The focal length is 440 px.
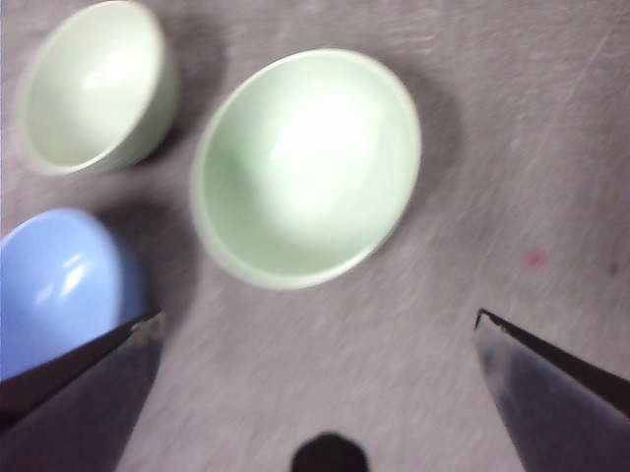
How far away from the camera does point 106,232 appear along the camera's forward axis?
0.304m

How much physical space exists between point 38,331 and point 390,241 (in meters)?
0.279

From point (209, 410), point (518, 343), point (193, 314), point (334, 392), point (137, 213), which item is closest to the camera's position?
point (518, 343)

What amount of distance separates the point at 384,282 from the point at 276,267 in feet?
0.226

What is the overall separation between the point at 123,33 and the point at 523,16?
0.960 ft

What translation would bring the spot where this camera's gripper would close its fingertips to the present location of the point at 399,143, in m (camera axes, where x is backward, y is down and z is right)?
(-0.117, -0.078, 0.043)

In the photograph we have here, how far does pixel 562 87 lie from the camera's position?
262 millimetres

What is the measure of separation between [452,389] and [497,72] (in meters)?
0.230

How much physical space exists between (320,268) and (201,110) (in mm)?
193

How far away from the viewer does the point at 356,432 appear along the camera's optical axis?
10.26 inches

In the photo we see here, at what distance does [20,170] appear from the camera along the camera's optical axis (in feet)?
1.375

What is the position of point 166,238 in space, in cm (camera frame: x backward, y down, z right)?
(-34.1, 0.3, -12.0)

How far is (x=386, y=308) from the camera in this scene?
0.270 metres

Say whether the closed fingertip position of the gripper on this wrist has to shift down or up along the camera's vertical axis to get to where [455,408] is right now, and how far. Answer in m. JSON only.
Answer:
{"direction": "down", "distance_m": 0.017}

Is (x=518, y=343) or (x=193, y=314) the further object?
(x=193, y=314)

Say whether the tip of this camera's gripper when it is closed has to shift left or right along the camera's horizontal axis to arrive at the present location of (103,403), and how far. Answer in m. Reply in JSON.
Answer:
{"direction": "left", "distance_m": 0.038}

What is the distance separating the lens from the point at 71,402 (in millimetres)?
67

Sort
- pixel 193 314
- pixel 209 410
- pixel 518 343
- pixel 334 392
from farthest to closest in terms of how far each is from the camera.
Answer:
pixel 193 314 > pixel 209 410 > pixel 334 392 > pixel 518 343

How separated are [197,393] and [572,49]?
0.280 metres

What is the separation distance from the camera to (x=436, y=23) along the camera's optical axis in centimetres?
30.1

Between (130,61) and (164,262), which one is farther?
(130,61)

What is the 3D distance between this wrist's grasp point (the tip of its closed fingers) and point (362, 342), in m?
0.145

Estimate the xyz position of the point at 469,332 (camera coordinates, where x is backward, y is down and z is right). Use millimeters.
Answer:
(-249, 55, 82)

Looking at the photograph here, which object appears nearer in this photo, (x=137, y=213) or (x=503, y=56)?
(x=503, y=56)

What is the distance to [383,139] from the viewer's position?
0.269 m

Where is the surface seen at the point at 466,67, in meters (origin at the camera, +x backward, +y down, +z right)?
(-0.286, -0.107, 0.092)

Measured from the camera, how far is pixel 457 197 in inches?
10.63
